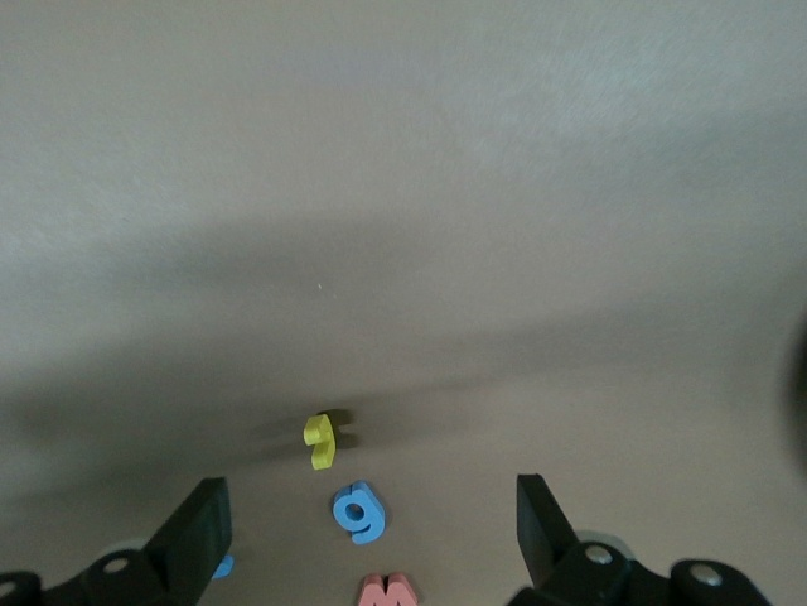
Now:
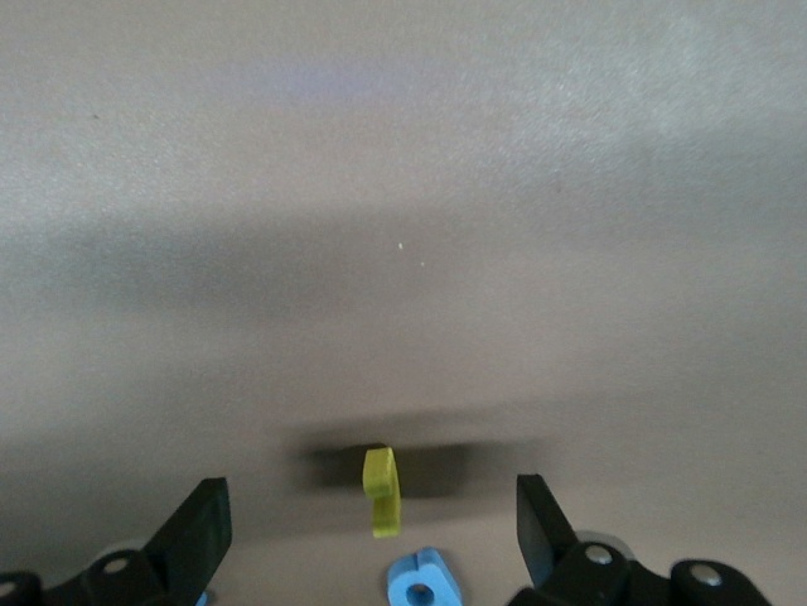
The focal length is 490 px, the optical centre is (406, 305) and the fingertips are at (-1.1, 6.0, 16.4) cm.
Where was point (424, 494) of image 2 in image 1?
[352, 439]
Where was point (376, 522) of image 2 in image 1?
[315, 460]
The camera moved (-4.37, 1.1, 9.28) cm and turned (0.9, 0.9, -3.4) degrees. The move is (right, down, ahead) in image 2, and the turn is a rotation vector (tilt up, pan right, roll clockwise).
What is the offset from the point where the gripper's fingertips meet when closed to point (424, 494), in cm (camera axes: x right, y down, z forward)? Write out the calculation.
Same point in image 1: (352, 439)
Lens distortion: small
Without the rotation = (352, 439) rotated by (-0.9, -0.9, 3.4) degrees = (336, 444)
Disparity in x = 336 - 424 = -88 px
Pixels from centre = 336 - 406 = -70 px
Depth = (focal length · move right - pixels from centre · move ahead) / disparity = (490 · (-4.37) - (-70) · 9.28) / (-88) = (-2141.3 - (-649.6)) / (-88) = -1491.7 / (-88) = 17.0 cm
Right of the camera = (x - centre x) · depth / focal length = (424 - 406) · 17.0 / 490 = 0.6 cm
Down from the camera = (y - centre y) · depth / focal length = (494 - 305) · 17.0 / 490 = 6.6 cm
Offset = (right, down, depth) - fingertips = (0.6, 6.6, 17.0) - (-1.1, 6.0, 16.4) = (1.7, 0.6, 0.6) cm
Between the fingers? yes
